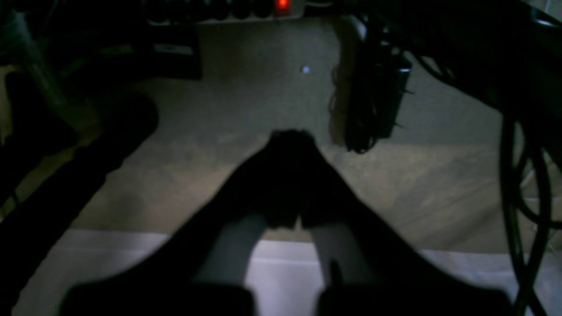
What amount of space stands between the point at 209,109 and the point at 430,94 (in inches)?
23.25

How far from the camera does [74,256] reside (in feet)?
3.283

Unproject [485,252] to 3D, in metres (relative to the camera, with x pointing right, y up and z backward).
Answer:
(0.865, -0.397, -1.017)

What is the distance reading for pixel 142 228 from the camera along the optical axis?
1.069 metres

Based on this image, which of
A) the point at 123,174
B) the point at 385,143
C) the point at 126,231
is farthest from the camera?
the point at 126,231

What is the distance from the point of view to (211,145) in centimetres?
75.5

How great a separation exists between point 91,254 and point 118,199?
0.302 m

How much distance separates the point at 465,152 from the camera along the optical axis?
2.342ft

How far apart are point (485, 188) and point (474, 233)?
10.09 inches

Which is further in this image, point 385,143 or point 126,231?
point 126,231

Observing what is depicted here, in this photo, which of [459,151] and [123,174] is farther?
[123,174]

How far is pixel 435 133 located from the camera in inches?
26.60

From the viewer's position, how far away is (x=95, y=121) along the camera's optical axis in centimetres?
72.9

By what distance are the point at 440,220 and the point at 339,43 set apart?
77.7 centimetres

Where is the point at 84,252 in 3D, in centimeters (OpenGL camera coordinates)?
(-86.6, -39.6, -101.6)

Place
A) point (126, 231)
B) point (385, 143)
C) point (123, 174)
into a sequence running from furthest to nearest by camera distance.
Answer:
point (126, 231)
point (123, 174)
point (385, 143)

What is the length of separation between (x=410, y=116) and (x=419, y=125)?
0.137 ft

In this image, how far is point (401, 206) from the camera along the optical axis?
86.6cm

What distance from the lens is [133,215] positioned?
101.4 cm

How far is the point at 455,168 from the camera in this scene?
2.459 ft

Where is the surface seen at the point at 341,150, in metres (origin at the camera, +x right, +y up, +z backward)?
(0.171, 0.029, -0.729)

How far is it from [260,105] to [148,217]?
0.746 metres

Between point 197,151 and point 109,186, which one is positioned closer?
point 197,151
